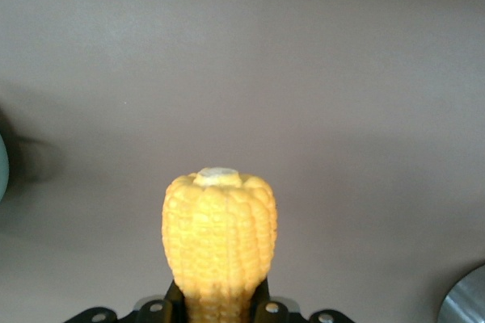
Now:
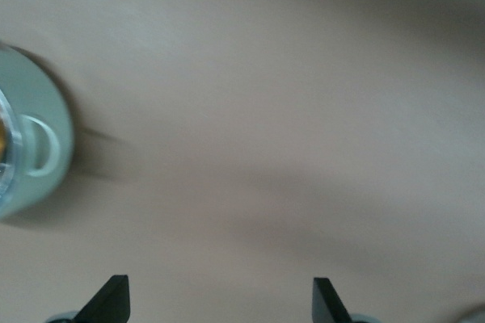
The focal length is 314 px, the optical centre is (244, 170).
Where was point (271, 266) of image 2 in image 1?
hidden
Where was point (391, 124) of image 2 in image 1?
[328, 73]
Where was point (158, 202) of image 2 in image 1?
[104, 197]
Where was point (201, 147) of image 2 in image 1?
[130, 135]
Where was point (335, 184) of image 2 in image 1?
[278, 151]
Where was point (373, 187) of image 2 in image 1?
[323, 148]
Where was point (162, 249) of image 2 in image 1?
[120, 242]
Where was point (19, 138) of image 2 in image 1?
out of view
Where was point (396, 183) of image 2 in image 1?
[348, 139]
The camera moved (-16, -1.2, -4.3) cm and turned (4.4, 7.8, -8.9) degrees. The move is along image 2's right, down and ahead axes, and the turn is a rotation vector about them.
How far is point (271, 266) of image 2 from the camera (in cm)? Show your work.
Match in image 1: hidden, so can't triangulate
Depth ≈ 53.9 cm
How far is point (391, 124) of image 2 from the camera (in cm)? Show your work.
Match in image 1: (328, 73)
Lens distortion: small
Corrected for the turn = (328, 73) rotated by (-4.4, -7.8, 8.9) degrees = (294, 111)
Disparity in x = 294 - 391 = -97 px
Pixels from centre = 294 - 244 = 50 px
Depth = (focal length · move right - pixels from centre · move ahead) / disparity = (314 · (-16) - 50 · (-4.3)) / (-97) = (-5024 - (-215)) / (-97) = -4809 / (-97) = 49.6 cm
